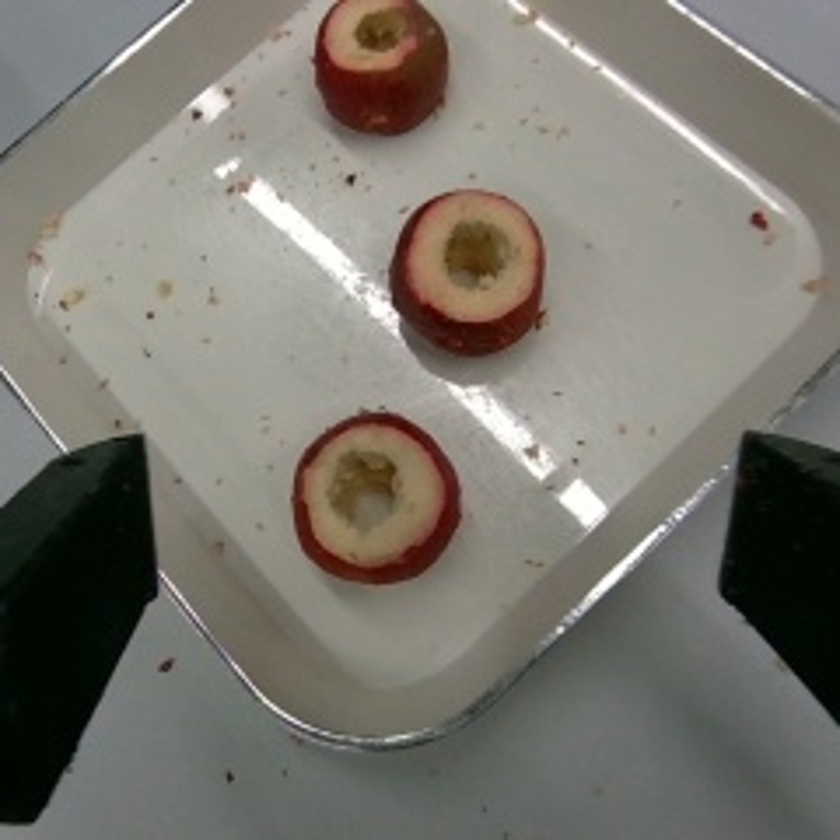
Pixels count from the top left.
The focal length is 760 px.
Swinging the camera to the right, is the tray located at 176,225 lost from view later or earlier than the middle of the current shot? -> earlier
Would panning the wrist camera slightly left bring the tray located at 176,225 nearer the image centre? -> yes
